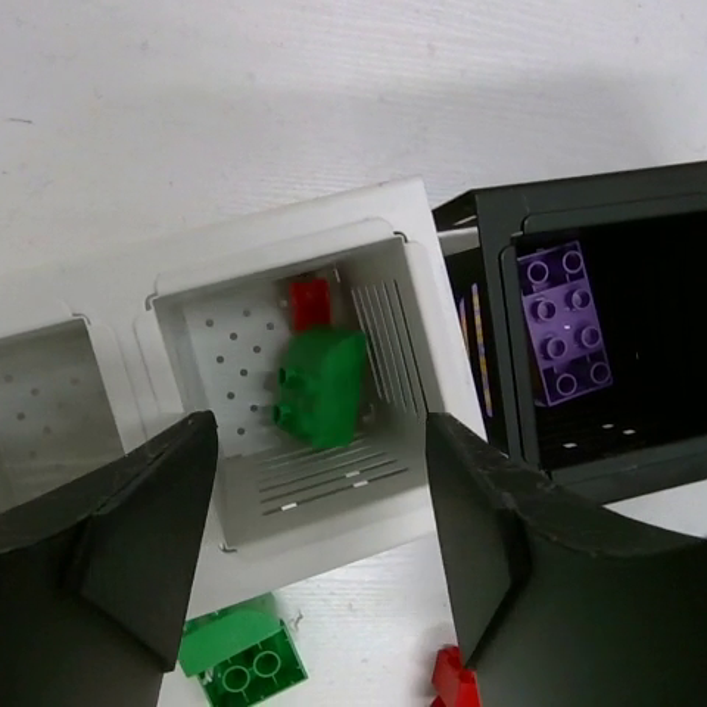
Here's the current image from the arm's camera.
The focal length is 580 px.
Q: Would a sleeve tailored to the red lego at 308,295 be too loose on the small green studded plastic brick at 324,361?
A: no
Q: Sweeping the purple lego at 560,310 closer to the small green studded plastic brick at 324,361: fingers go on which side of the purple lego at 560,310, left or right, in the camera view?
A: right
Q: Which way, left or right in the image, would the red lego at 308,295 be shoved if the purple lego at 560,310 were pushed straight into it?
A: left
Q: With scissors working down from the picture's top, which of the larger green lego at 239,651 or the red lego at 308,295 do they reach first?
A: the red lego
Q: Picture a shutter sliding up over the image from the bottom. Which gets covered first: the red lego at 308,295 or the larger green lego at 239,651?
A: the larger green lego
